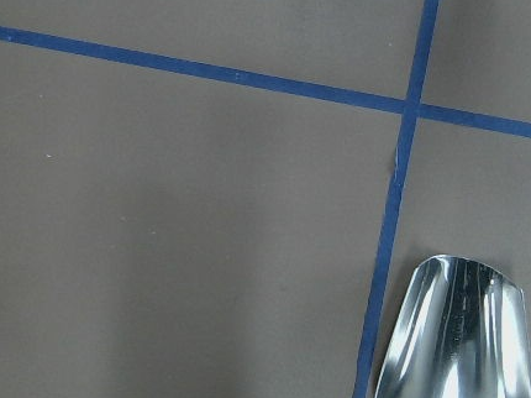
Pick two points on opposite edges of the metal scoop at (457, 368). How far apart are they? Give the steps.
Physical size ~ 9.3 cm
Edges: (383, 368), (529, 368)
Size in pixels = 529 - 383 = 146 px
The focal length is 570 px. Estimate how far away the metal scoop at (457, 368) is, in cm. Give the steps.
Depth = focal length * physical size / size in pixels = 570 * 9.3 / 146 = 36.3 cm
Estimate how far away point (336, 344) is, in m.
0.388
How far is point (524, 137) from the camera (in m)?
0.393
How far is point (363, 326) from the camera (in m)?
0.388
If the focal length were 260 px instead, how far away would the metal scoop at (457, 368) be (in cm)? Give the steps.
Depth = focal length * physical size / size in pixels = 260 * 9.3 / 146 = 16.6 cm
